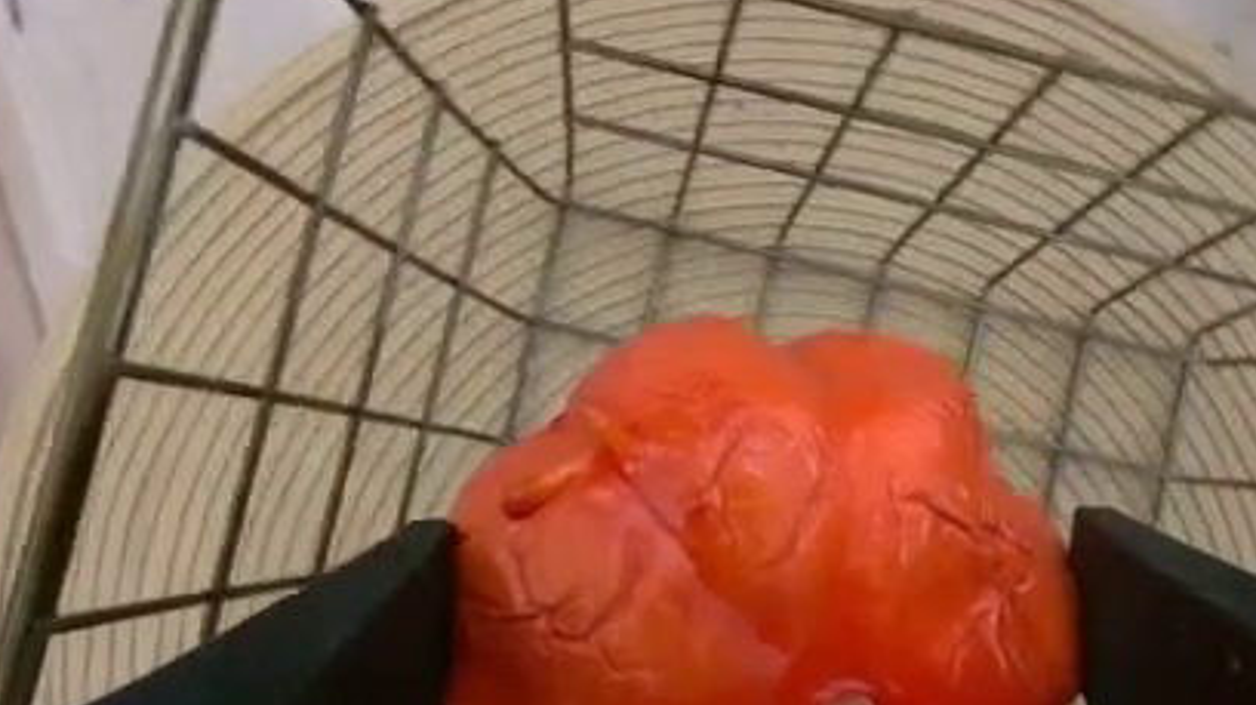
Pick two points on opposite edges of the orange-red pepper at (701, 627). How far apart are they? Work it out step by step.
Physical size ≈ 5.9 cm
Edge pixels: (461, 629), (1074, 624)
Size in pixels = sqrt((1074 - 461)^2 + (629 - 624)^2) = 613 px
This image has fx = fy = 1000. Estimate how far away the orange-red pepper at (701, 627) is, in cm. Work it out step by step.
Distance = focal length * physical size / size in pixels = 1000 * 5.9 / 613 = 9.6 cm
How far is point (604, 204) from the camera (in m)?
0.244
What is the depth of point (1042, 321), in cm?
24.7
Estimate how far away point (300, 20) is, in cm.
24.4
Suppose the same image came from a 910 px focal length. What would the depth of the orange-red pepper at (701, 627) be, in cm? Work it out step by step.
Distance = focal length * physical size / size in pixels = 910 * 5.9 / 613 = 8.8 cm
